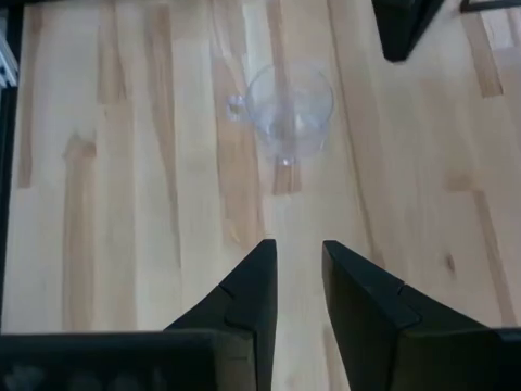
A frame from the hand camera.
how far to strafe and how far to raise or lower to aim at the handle left 5.0cm, then up 0.2cm
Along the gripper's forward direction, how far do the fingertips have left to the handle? 28.8cm
